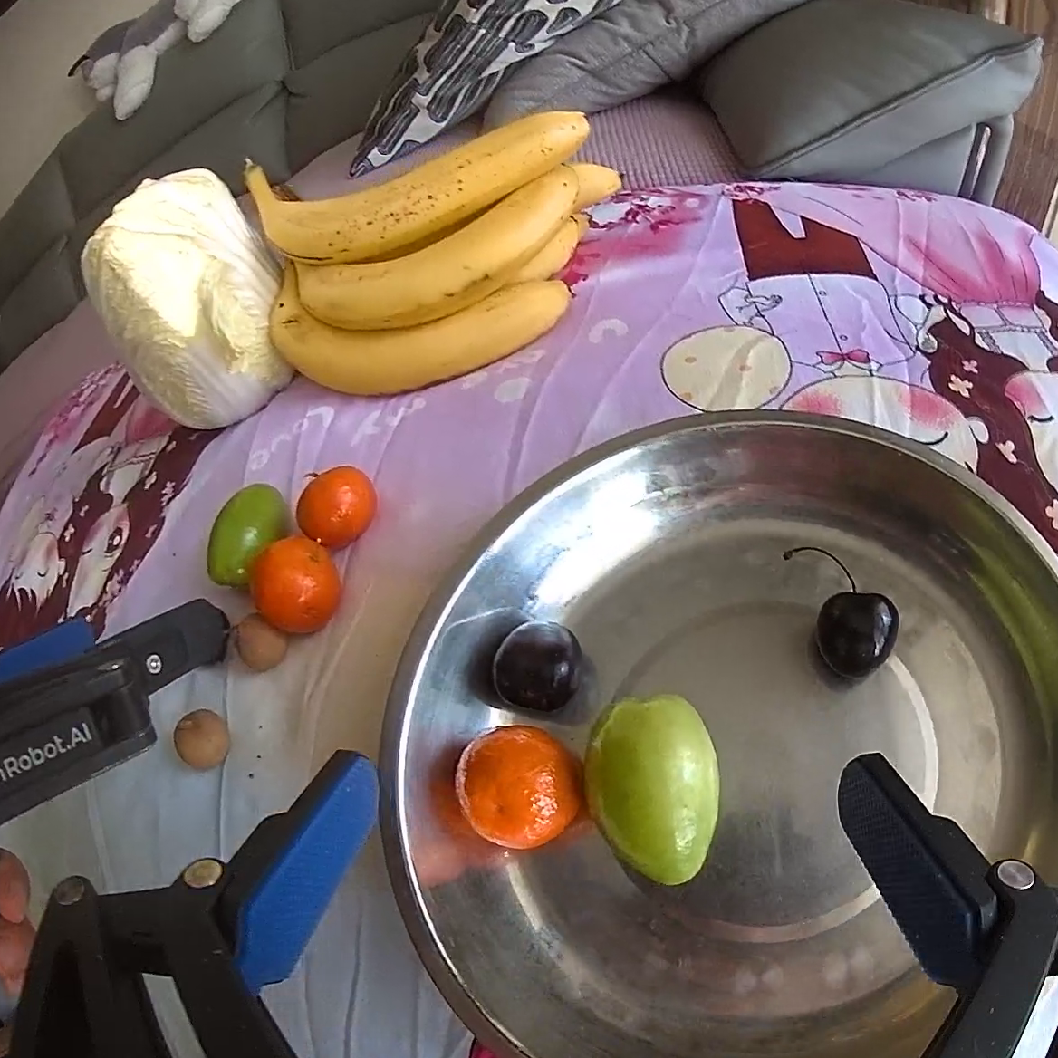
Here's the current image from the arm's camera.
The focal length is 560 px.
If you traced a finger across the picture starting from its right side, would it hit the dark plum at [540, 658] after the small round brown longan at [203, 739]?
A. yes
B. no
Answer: B
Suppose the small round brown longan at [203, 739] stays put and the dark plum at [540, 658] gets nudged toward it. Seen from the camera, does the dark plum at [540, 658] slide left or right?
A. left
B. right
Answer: A
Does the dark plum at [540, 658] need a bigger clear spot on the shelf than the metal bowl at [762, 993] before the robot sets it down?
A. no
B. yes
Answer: A
